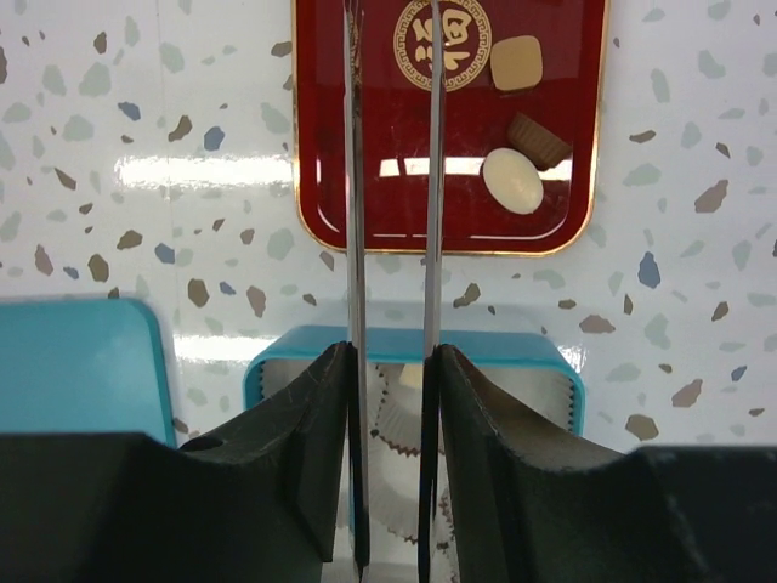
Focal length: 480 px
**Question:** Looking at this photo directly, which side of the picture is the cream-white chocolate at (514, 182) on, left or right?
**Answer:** right

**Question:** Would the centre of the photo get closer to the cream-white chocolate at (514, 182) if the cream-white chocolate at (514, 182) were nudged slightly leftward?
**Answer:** yes

